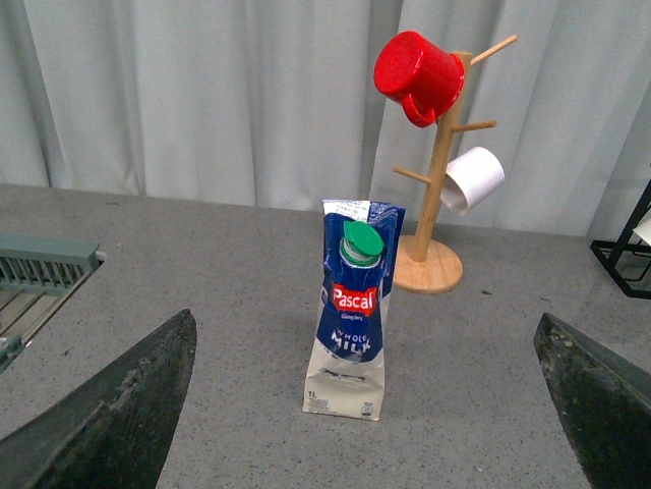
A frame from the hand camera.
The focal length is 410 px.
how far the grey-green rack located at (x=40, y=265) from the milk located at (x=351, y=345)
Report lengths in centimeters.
53.8
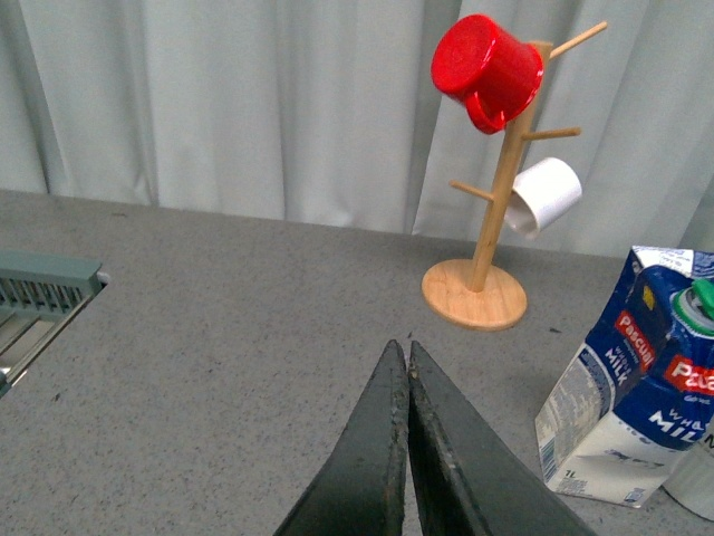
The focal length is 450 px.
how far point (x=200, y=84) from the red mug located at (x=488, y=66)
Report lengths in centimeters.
40.7
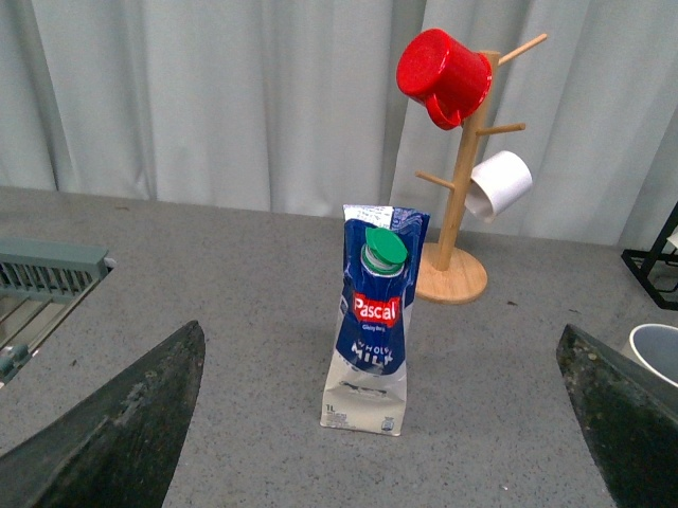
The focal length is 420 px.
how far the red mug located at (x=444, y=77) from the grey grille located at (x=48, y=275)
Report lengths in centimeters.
59.7
